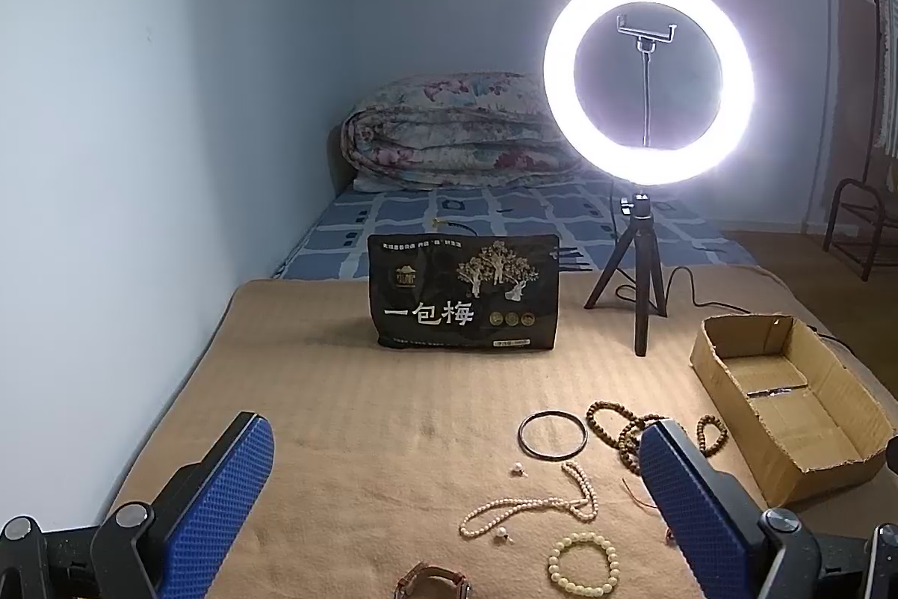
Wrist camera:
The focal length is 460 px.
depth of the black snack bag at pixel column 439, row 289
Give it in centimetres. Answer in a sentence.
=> The z-distance from the camera to the black snack bag at pixel column 439, row 289 is 57.1 centimetres.
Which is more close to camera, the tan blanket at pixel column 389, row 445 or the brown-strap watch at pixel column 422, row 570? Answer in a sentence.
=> Between the tan blanket at pixel column 389, row 445 and the brown-strap watch at pixel column 422, row 570, the lens is nearest to the brown-strap watch.
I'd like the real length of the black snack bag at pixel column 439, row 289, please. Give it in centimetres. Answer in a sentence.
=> The actual length of the black snack bag at pixel column 439, row 289 is close to 23.5 centimetres.
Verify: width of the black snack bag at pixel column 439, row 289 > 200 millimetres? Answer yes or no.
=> no
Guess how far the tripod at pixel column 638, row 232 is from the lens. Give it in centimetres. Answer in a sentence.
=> The camera sees the tripod at pixel column 638, row 232 at a depth of 56.1 centimetres.
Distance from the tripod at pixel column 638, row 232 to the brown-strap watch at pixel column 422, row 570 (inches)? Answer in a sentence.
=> The real-world distance between the brown-strap watch at pixel column 422, row 570 and the tripod at pixel column 638, row 232 is approximately 18.4 inches.
